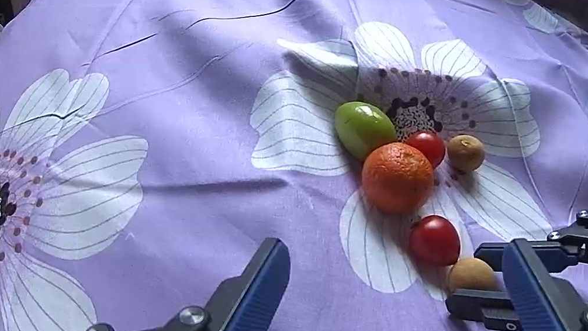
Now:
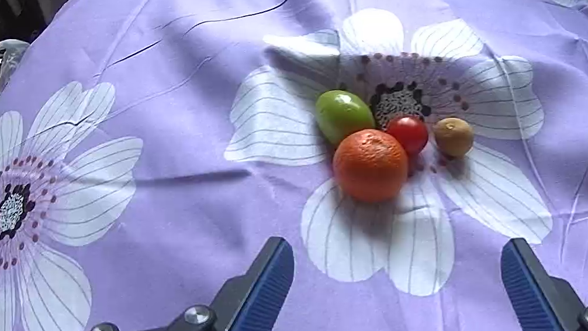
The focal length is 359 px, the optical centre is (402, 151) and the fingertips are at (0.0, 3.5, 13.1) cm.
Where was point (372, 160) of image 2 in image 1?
[407, 173]
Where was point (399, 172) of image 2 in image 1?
[428, 185]
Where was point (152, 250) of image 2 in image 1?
[172, 263]
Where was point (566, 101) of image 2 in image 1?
[558, 123]
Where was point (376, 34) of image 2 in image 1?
[388, 48]
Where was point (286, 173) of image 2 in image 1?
[320, 184]
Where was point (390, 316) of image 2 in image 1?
[433, 325]
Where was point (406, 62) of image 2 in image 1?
[420, 79]
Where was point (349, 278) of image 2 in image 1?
[391, 289]
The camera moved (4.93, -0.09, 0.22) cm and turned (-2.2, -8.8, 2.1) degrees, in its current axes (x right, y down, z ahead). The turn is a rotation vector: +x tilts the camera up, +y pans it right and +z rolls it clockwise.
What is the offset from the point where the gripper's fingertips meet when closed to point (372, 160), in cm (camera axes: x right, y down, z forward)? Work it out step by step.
Same point in image 1: (407, 173)
Lens distortion: small
With the camera's turn undone = (407, 173) rotated by (2.2, 8.8, -2.1) degrees = (463, 158)
Disparity in x = 463 − 372 = 91 px
Pixels from centre = 463 − 402 = 61 px
Depth = (focal length × move right − pixels from centre × move ahead) / disparity = (359 × 4.93 − 61 × 0.22) / 91 = (1769.87 − 13.42) / 91 = 1756.45 / 91 = 19.3 cm
Right of the camera = (x − centre x) × depth / focal length = (372 − 402) × 19.3 / 359 = -1.6 cm
Down from the camera = (y − centre y) × depth / focal length = (160 − 151) × 19.3 / 359 = 0.5 cm
Offset = (right, down, depth) − fingertips = (-1.6, 0.5, 19.3) − (0.0, 3.5, 13.1) = (-1.6, -3.0, 6.2) cm
Between the fingers? no
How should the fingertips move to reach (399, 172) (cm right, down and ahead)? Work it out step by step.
Same point in image 1: (428, 185)
Lens distortion: small
With the camera's turn undone = (428, 185) rotated by (2.2, 8.8, -2.1) degrees = (485, 170)
Disparity in x = 485 − 399 = 86 px
Pixels from centre = 485 − 402 = 83 px
Depth = (focal length × move right − pixels from centre × move ahead) / disparity = (359 × 4.93 − 83 × 0.22) / 86 = (1769.87 − 18.26) / 86 = 1751.61 / 86 = 20.4 cm
Right of the camera = (x − centre x) × depth / focal length = (399 − 402) × 20.4 / 359 = -0.2 cm
Down from the camera = (y − centre y) × depth / focal length = (172 − 151) × 20.4 / 359 = 1.2 cm
Offset = (right, down, depth) − fingertips = (-0.2, 1.2, 20.4) − (0.0, 3.5, 13.1) = (-0.2, -2.3, 7.3) cm
Between the fingers? no
